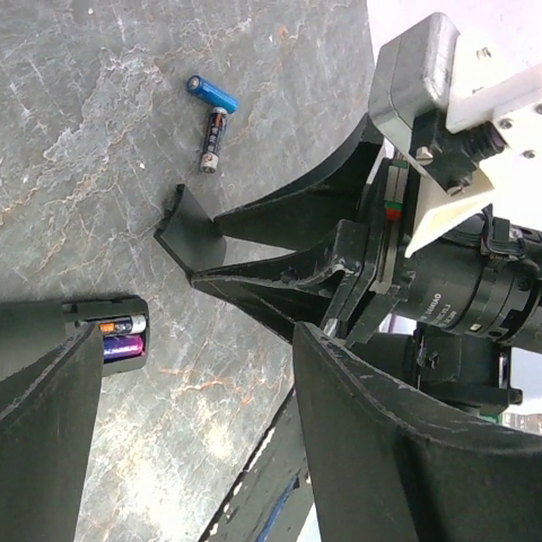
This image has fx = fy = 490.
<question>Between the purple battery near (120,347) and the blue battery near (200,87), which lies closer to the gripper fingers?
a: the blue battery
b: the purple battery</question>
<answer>b</answer>
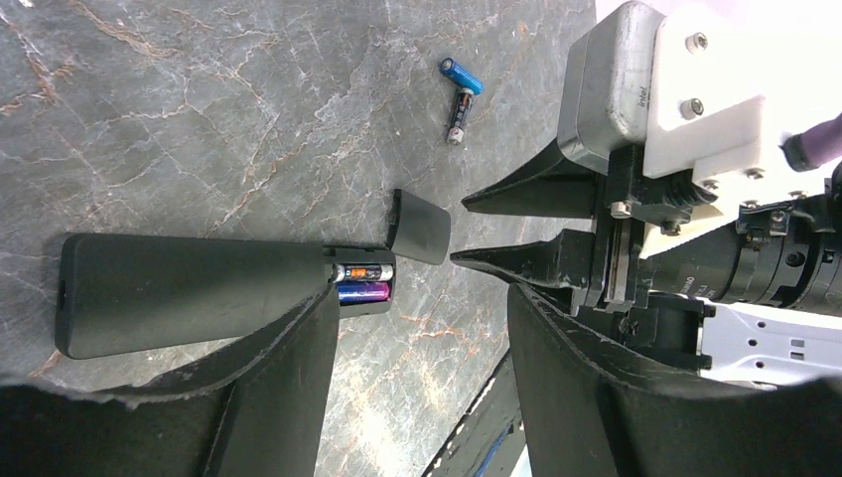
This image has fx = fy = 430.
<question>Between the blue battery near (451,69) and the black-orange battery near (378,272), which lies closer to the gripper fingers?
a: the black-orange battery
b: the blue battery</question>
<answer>a</answer>
